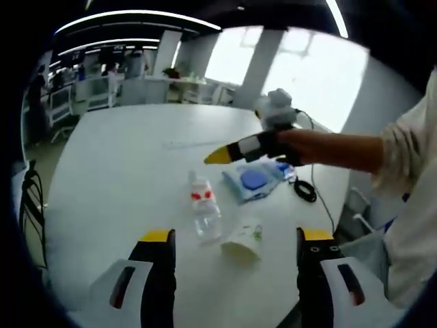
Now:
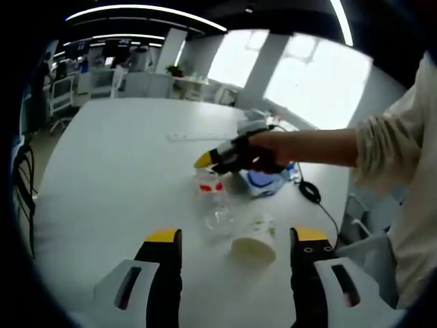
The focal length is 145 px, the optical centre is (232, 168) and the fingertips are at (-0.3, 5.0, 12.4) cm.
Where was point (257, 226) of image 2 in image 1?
[244, 230]
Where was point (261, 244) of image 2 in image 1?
[246, 248]
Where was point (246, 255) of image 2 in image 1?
[234, 259]
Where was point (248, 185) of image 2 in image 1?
[240, 189]
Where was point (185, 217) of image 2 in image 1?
[179, 221]
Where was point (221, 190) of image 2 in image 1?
[210, 197]
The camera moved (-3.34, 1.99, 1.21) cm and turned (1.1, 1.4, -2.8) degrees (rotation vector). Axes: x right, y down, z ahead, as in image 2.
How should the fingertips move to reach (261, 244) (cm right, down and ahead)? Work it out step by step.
In image 1: (246, 248)
Lens distortion: too large to triangulate
Depth by eye ≈ 18.6 cm
Right of the camera ≈ 4.2 cm
Down from the camera ≈ 10.9 cm
From the fingertips = (right, down, depth) - fingertips = (4.2, 10.9, 18.6) - (-0.3, 5.0, 12.4) = (4.5, 5.9, 6.2) cm
Is that point where the fingertips would close? no
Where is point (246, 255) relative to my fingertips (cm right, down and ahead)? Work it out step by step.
In image 1: (234, 259)
Lens distortion: too large to triangulate
Depth by eye ≈ 22.3 cm
Right of the camera ≈ 2.5 cm
Down from the camera ≈ 15.4 cm
From the fingertips = (right, down, depth) - fingertips = (2.5, 15.4, 22.3) - (-0.3, 5.0, 12.4) = (2.8, 10.4, 9.9) cm
Is that point where the fingertips would close? no
